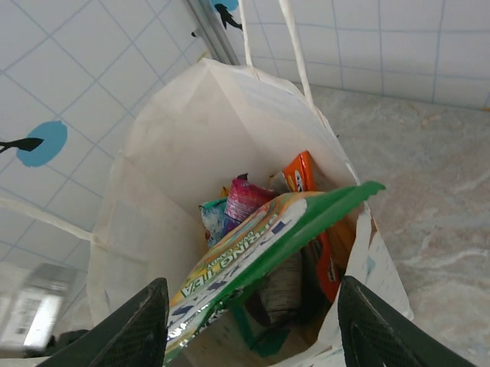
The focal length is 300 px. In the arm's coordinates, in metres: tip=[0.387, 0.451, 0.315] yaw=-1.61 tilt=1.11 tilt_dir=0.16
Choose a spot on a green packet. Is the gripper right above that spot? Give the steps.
Green packet: pixel (281, 227)
Going straight down, the gripper lands at: (359, 363)
Offset right in the picture ≈ -0.001 m
Offset up in the picture ≈ 0.040 m
Picture right, in the arm's axes = (cos(yaw), sin(yaw)) = (cos(-1.61), sin(-1.61)) = (-0.039, -0.999)
Picture up, in the arm's axes = (-sin(yaw), cos(yaw)) = (0.999, -0.039)
Move = offset right × picture right + offset up × picture up = -0.001 × (-0.039, -0.999) + 0.040 × (0.999, -0.039) = (0.040, -0.001) m
New position = tip + move = (0.387, 0.451) + (0.040, -0.001) = (0.427, 0.450) m
Distance to move = √(0.040² + (-0.001)²) = 0.040 m
Lined up (within 0.02 m)? 0.040 ≥ 0.02, so no
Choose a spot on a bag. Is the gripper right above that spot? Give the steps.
Bag: pixel (223, 121)
Going straight down, the gripper lands at: (359, 363)
Offset right in the picture ≈ -0.066 m
Offset up in the picture ≈ 0.191 m
Picture right, in the arm's axes = (cos(yaw), sin(yaw)) = (cos(-1.61), sin(-1.61)) = (-0.039, -0.999)
Picture up, in the arm's axes = (-sin(yaw), cos(yaw)) = (0.999, -0.039)
Move = offset right × picture right + offset up × picture up = -0.066 × (-0.039, -0.999) + 0.191 × (0.999, -0.039) = (0.193, 0.058) m
New position = tip + move = (0.387, 0.451) + (0.193, 0.058) = (0.580, 0.509) m
Distance to move = √(0.193² + 0.058²) = 0.202 m
Lined up (within 0.02 m)? 0.202 ≥ 0.02, so no
